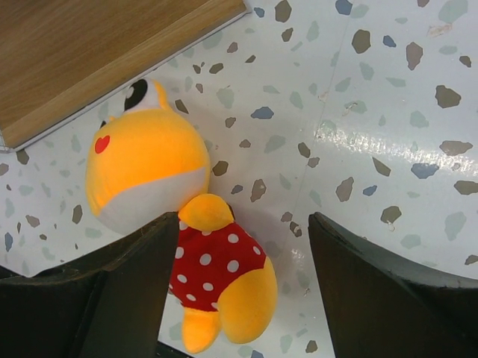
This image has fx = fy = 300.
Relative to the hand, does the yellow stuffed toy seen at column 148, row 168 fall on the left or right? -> left
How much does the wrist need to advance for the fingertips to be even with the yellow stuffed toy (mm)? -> about 45 mm
